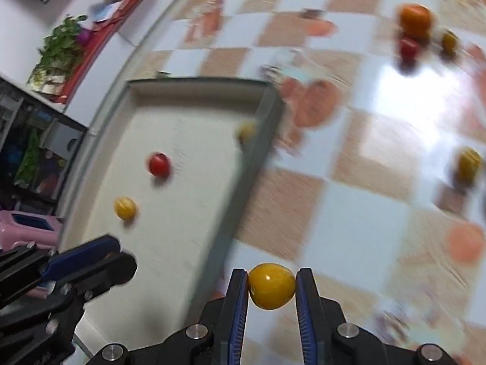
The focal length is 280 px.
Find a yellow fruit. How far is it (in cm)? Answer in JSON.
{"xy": [270, 280], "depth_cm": 11.6}
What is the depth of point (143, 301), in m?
0.233
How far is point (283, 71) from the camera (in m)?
0.250
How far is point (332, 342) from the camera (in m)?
0.077
